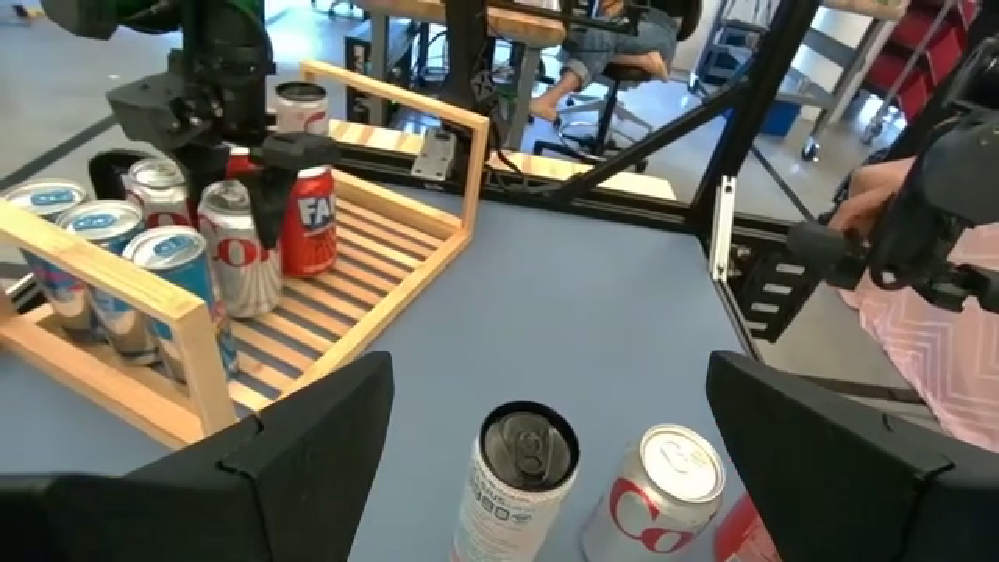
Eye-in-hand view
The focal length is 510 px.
Measured from the fingertips, the silver Coke can located at 244,263 is 0.41 m away.
